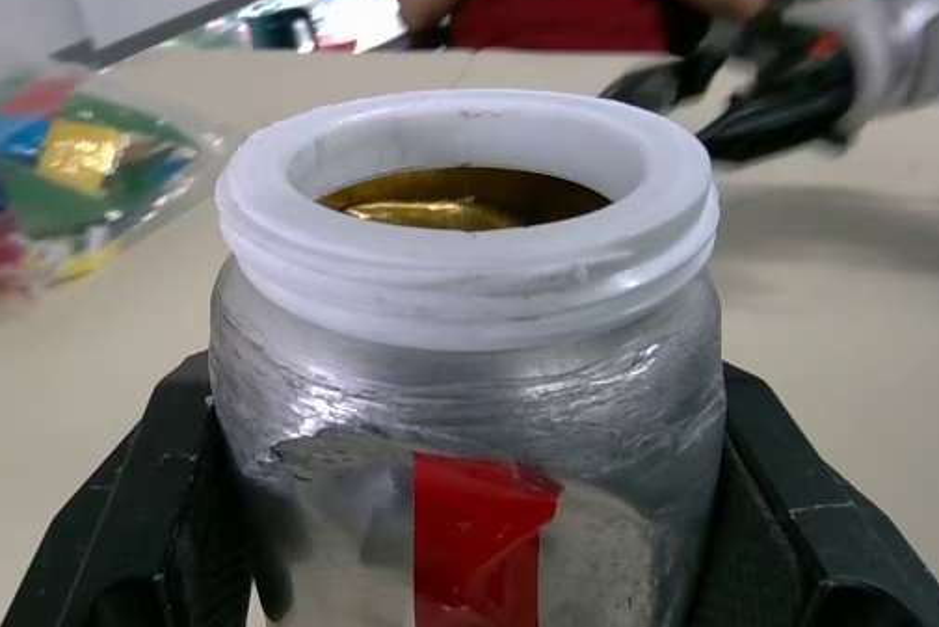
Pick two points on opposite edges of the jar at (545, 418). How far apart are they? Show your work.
Physical size ≈ 4.6 cm
Opposite edges: (220, 418), (722, 418)
Size in pixels = 722 - 220 = 502 px
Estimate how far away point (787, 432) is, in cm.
6.9
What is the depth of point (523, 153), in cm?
7.7
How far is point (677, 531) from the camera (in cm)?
6.6
